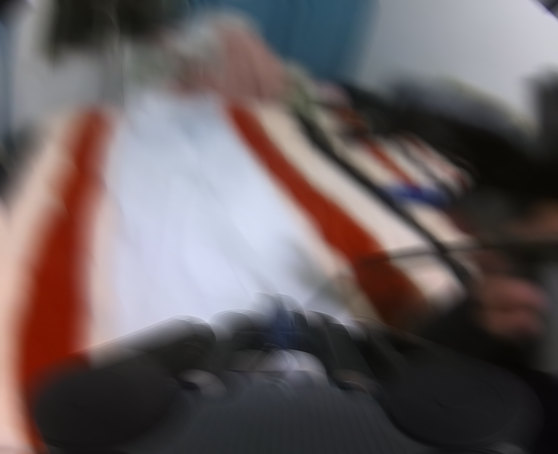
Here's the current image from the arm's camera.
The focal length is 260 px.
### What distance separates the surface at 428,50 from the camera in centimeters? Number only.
118.8

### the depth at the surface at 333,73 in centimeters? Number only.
185.1

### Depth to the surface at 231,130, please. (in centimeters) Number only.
55.3

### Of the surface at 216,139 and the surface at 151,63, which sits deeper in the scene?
surface at 151,63

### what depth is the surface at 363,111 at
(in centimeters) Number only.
137.0

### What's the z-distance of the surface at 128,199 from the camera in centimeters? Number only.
28.8

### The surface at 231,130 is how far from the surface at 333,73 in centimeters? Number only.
185.2

